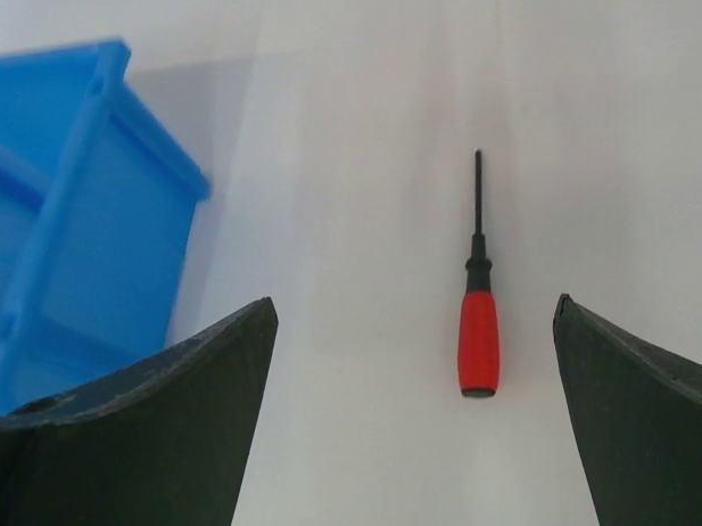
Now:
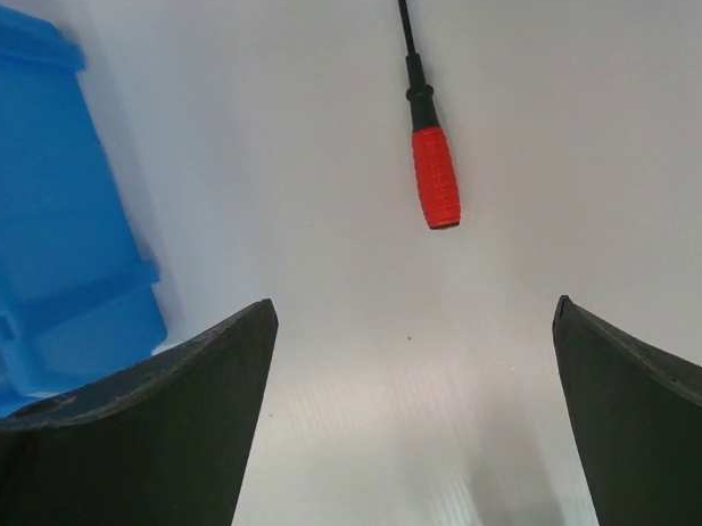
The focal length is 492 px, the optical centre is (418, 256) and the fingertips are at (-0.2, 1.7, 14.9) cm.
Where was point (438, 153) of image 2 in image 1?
[486, 313]
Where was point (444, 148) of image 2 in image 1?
[492, 312]
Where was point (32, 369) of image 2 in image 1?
out of view
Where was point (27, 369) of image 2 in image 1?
out of view
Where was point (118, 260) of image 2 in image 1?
[139, 344]
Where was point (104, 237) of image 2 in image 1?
[141, 321]
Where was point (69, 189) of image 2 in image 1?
[140, 267]
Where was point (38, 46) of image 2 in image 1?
[184, 166]
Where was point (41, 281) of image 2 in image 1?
[67, 313]
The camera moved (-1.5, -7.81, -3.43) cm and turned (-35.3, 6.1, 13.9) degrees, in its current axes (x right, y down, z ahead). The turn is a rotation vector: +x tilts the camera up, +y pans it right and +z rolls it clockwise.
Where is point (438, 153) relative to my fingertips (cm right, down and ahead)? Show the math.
Match in image 1: (486, 313)
Lens distortion: small
Corrected for the turn = (486, 313) rotated by (35.3, -6.1, -13.9) degrees = (410, -24)
Parallax in y = -24 − 153 = -177 px
Pixels from centre = -24 − 256 = -280 px
Depth = (focal length × move down − pixels from centre × move ahead) ÷ parallax = (492 × (-7.81) − (-280) × (-3.43)) ÷ (-177) = (-3842.52 − 960.4) ÷ (-177) = -4802.92 ÷ (-177) = 27.1 cm
Right of the camera = (x − centre x) × depth ÷ focal length = (438 − 418) × 27.1 ÷ 492 = 1.1 cm
Down from the camera = (y − centre y) × depth ÷ focal length = (153 − 256) × 27.1 ÷ 492 = -5.7 cm
Offset = (right, down, depth) − fingertips = (1.1, -5.7, 27.1) − (-0.2, 1.7, 14.9) = (1.3, -7.4, 12.2) cm
Between the fingers? no
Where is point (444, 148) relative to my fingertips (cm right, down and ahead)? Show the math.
Match in image 1: (492, 312)
Lens distortion: small
Corrected for the turn = (492, 312) rotated by (35.3, -6.1, -13.9) degrees = (416, -27)
Parallax in y = -27 − 148 = -175 px
Pixels from centre = -27 − 256 = -283 px
Depth = (focal length × move down − pixels from centre × move ahead) ÷ parallax = (492 × (-7.81) − (-283) × (-3.43)) ÷ (-175) = (-3842.52 − 970.69) ÷ (-175) = -4813.21 ÷ (-175) = 27.5 cm
Right of the camera = (x − centre x) × depth ÷ focal length = (444 − 418) × 27.5 ÷ 492 = 1.5 cm
Down from the camera = (y − centre y) × depth ÷ focal length = (148 − 256) × 27.5 ÷ 492 = -6.0 cm
Offset = (right, down, depth) − fingertips = (1.5, -6.0, 27.5) − (-0.2, 1.7, 14.9) = (1.7, -7.7, 12.6) cm
Between the fingers? no
